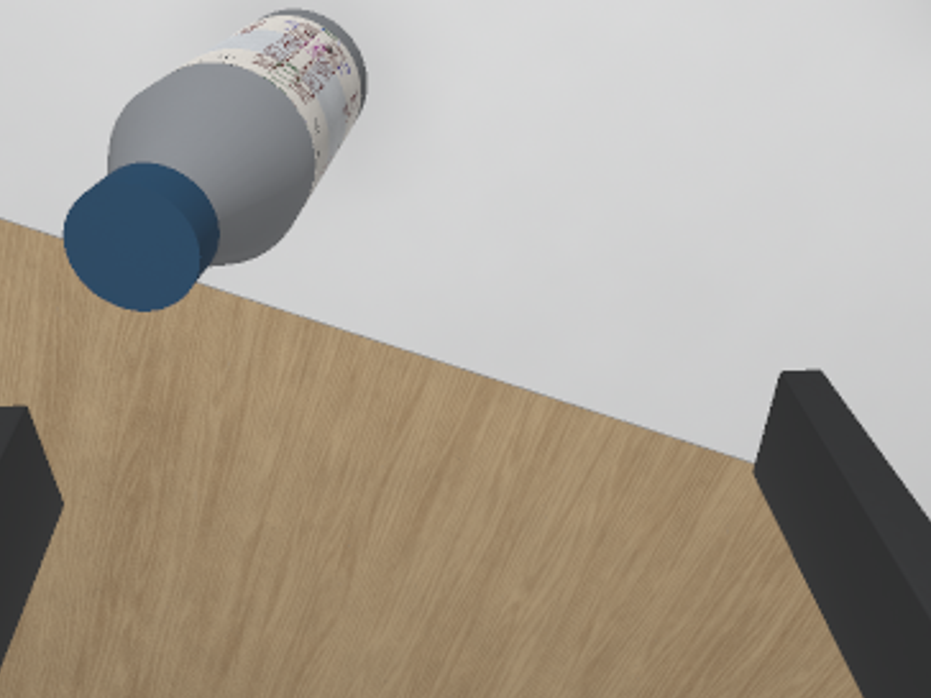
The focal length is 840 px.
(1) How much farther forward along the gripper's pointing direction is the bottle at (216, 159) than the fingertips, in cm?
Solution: 9.8 cm ahead.
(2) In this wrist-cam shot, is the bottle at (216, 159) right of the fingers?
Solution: No
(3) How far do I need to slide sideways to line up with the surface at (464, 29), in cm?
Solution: From here, 2.8 cm to the right.
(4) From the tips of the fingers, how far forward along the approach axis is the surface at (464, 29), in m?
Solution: 0.219 m ahead.
